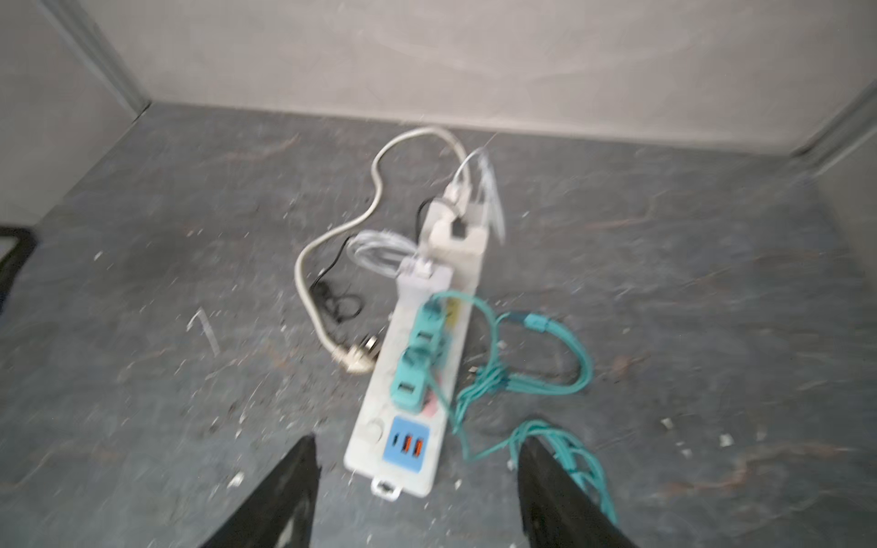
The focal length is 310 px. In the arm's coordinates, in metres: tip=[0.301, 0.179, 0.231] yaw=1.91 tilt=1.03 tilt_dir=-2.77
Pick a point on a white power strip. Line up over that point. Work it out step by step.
White power strip: pixel (364, 450)
Where the gripper would land: (436, 472)
Offset right in the picture ≈ -0.063 m
Offset up in the picture ≈ 0.015 m
Picture right, in the arm's axes = (cos(yaw), sin(yaw)) = (cos(1.91), sin(1.91)) = (-0.333, 0.943)
Picture up, in the arm's axes = (-sin(yaw), cos(yaw)) = (-0.943, -0.333)
Move = offset right · picture right + offset up · picture up = -0.063 · (-0.333, 0.943) + 0.015 · (-0.943, -0.333) = (0.007, -0.064) m
New position = tip + move = (0.301, 0.179) + (0.007, -0.064) = (0.308, 0.115) m
Length of the move = √(0.007² + (-0.064)²) = 0.064 m
Lined up to begin with (within 0.02 m)? 0.064 ≥ 0.02, so no
